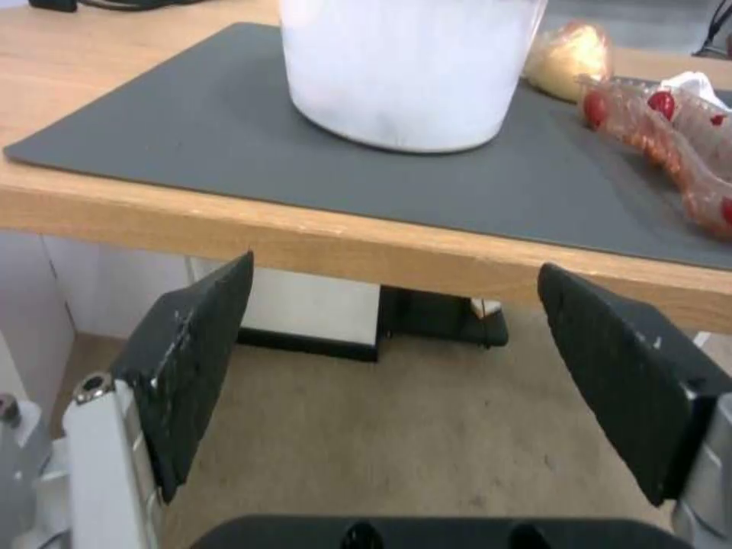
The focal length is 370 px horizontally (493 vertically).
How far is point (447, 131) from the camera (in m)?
0.269
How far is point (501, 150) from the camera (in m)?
0.298
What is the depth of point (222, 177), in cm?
22.9
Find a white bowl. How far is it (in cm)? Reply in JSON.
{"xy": [405, 75], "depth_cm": 24.1}
